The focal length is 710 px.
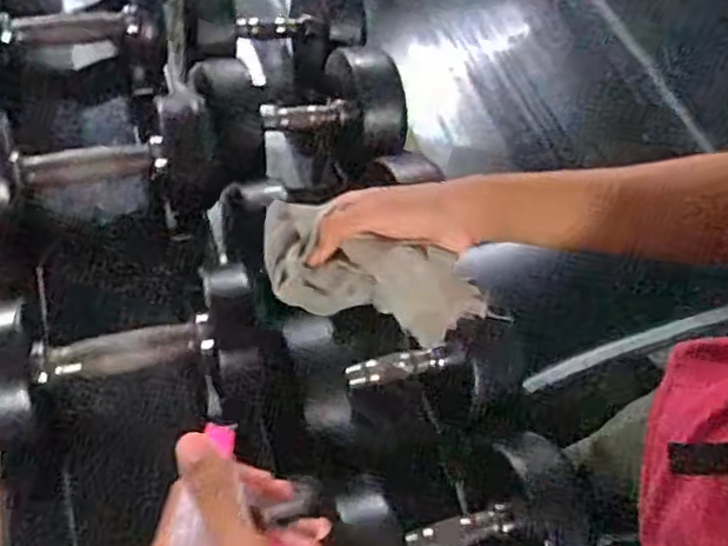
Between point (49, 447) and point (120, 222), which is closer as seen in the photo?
point (49, 447)

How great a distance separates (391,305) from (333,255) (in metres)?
0.056

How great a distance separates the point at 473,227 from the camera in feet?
1.619

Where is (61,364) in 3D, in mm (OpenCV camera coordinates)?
(-249, 75, 586)

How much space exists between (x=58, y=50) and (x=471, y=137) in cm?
118.2

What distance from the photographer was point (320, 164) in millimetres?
1101

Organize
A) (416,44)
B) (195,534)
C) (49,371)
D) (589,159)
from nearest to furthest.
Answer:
(195,534), (49,371), (589,159), (416,44)

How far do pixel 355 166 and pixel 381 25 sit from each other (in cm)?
105.9

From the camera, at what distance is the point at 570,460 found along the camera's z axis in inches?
31.47

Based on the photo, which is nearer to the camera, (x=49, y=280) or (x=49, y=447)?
(x=49, y=447)

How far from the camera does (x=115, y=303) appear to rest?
72.2 centimetres

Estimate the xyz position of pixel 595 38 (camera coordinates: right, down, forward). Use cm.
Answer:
(65.7, -66.5, 201.3)

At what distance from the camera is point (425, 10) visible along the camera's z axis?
1987 millimetres

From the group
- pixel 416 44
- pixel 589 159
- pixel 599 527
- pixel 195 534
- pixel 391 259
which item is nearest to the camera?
pixel 195 534

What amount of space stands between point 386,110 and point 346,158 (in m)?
0.102

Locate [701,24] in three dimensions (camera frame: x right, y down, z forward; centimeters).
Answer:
(99.3, -73.2, 208.8)

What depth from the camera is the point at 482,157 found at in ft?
5.970

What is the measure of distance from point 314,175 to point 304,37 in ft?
0.810

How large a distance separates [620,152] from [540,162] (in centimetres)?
21.7

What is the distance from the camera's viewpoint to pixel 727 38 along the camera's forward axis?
2142mm

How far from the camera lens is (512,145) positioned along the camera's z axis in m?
1.795

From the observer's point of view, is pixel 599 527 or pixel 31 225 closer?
pixel 31 225

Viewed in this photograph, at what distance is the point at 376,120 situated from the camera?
1.046 m
